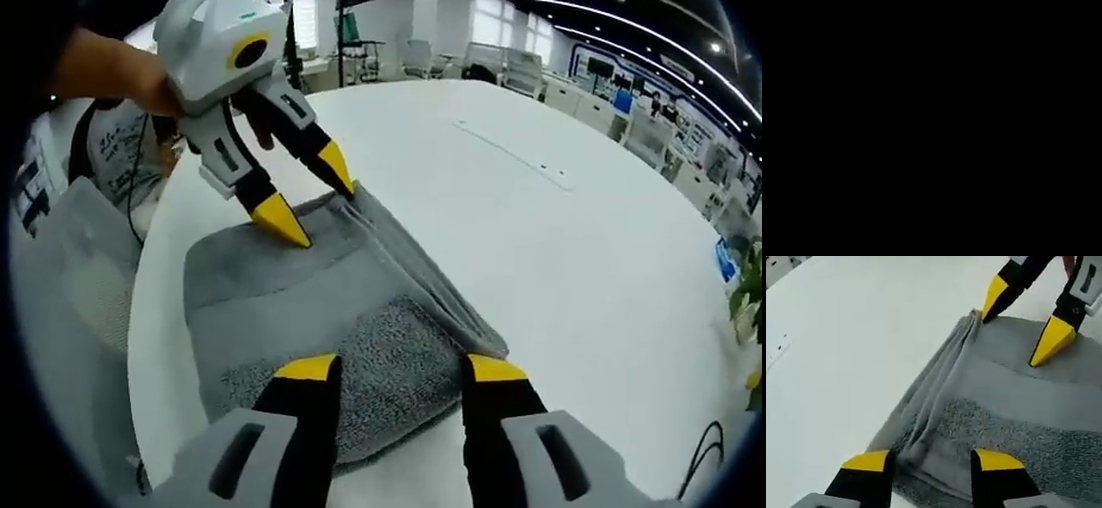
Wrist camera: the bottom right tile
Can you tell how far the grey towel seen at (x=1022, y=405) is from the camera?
about 0.141 meters
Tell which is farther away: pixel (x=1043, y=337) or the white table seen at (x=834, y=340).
the white table seen at (x=834, y=340)
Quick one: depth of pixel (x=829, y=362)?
about 0.244 meters
